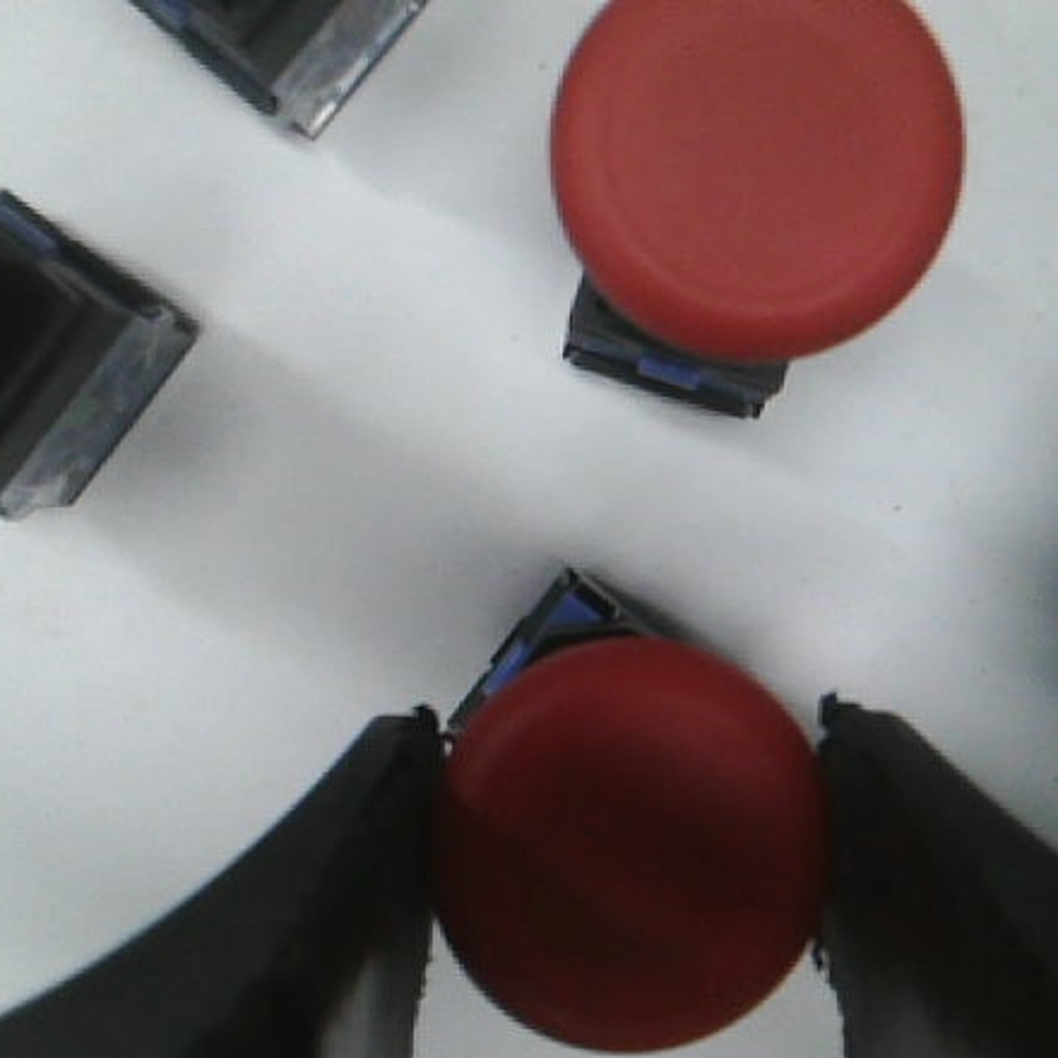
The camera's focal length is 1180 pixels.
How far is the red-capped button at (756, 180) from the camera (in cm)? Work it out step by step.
Actual span ≈ 3.7 cm
Edges: (554, 180), (960, 180)
Span in pixels = 960 - 554 = 406 px
Depth = focal length · actual span / span in pixels = 1180 · 3.7 / 406 = 10.8 cm
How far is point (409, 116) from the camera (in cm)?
18.0
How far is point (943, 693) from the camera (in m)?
0.185
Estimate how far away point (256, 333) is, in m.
0.181
